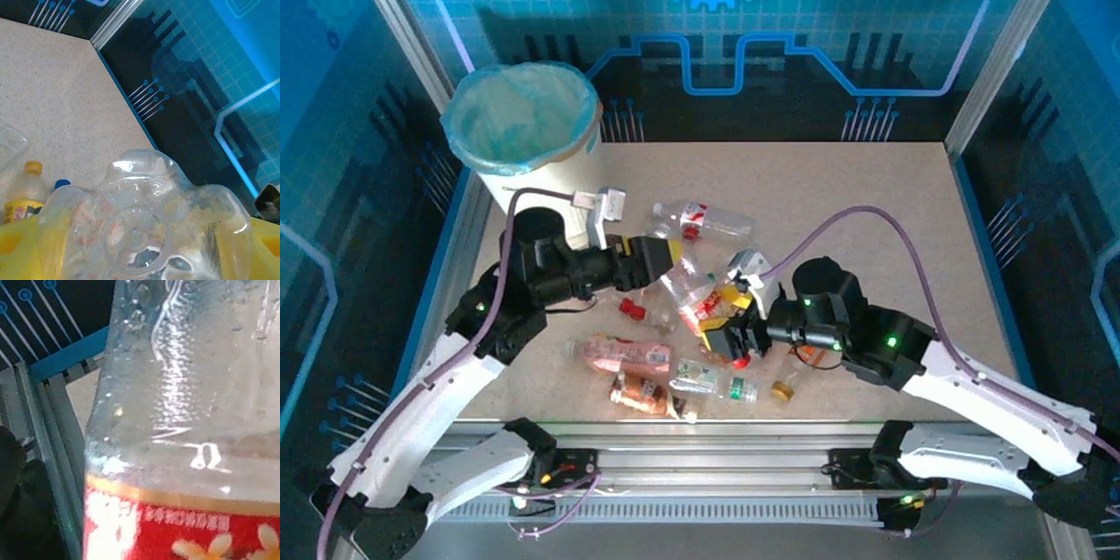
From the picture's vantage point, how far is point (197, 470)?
0.229 ft

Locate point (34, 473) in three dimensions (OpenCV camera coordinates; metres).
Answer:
(-0.115, 0.061, 0.570)

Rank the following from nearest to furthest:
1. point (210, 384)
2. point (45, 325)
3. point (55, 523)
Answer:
point (210, 384), point (55, 523), point (45, 325)

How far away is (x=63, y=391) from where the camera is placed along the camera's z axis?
68.2cm

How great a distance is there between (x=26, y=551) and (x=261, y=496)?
1.412 ft

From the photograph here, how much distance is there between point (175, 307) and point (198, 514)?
34 millimetres

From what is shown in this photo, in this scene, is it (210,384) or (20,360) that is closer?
(210,384)

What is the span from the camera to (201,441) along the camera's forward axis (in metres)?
0.072

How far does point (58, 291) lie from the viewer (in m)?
0.701

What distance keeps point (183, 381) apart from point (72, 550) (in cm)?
43.4

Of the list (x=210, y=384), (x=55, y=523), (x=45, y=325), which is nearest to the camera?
(x=210, y=384)

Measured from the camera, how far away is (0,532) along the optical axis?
17.32 inches

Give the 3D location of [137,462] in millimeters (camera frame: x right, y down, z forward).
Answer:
(0, 7, 76)

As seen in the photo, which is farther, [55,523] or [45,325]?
[45,325]

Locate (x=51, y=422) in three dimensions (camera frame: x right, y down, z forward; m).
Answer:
(-0.110, 0.003, 0.647)

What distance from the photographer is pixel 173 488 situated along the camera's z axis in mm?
70

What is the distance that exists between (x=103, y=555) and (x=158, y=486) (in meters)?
0.015

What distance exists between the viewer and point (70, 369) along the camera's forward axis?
0.723 meters

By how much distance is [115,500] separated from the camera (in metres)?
0.075

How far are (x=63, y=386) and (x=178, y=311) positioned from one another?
0.624 m

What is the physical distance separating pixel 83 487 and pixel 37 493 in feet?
0.160

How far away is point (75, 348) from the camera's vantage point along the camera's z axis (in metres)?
0.747
